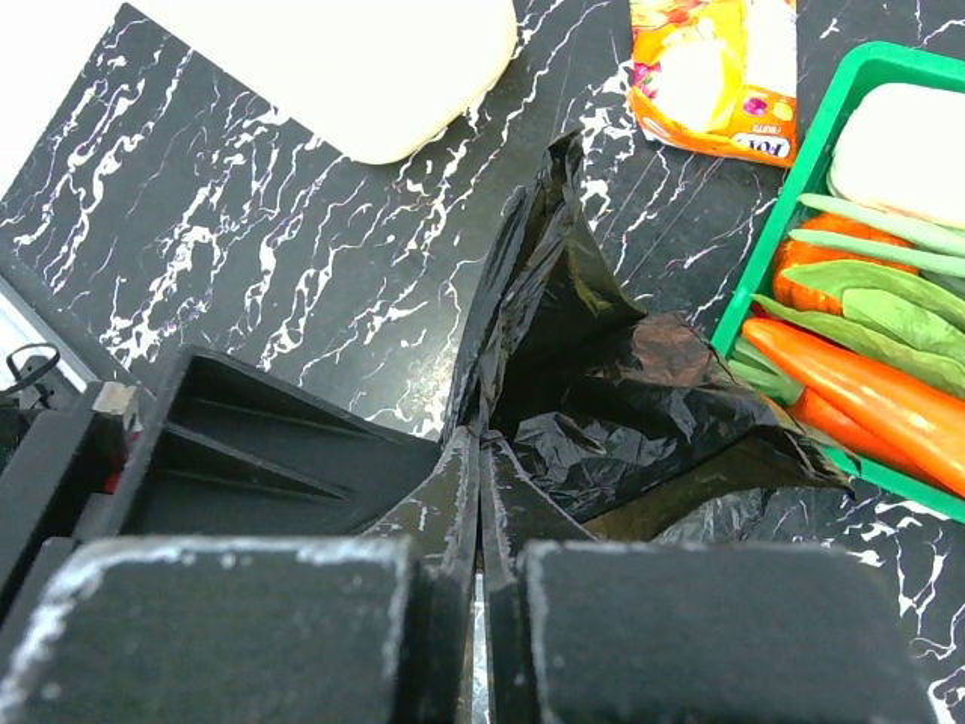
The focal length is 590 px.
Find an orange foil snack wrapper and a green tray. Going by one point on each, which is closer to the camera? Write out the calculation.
Orange foil snack wrapper: pixel (715, 61), depth ≈ 39.5 cm
Green tray: pixel (876, 64), depth ≈ 35.6 cm
Compare the depths: 35.6 < 39.5
Closer: green tray
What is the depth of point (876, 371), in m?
0.33
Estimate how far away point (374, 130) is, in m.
0.45
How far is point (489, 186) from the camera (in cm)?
48.2
